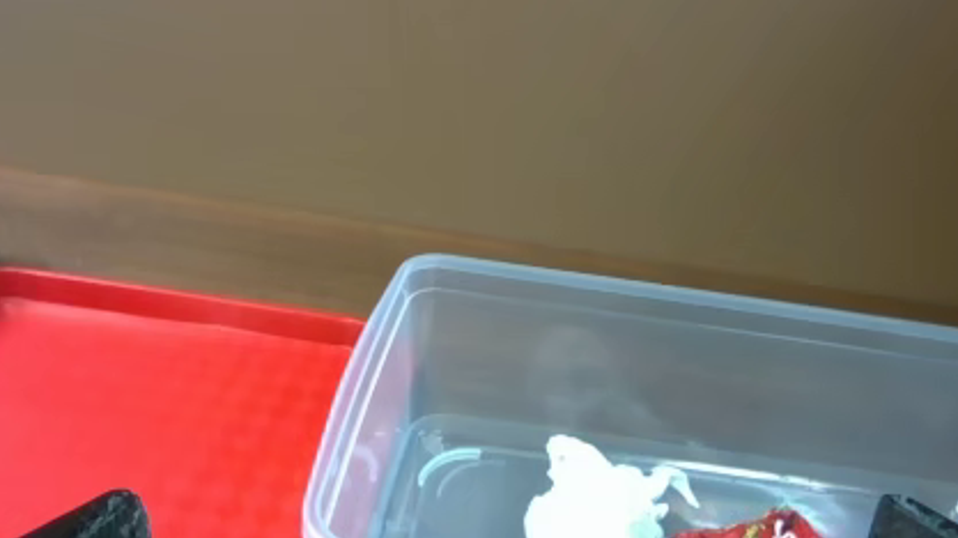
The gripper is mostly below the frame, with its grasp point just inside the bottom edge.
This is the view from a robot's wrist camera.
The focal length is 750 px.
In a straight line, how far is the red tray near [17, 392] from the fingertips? 14.8 inches
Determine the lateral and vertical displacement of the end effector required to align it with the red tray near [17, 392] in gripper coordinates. 9.9 inches to the left, 5.8 inches down
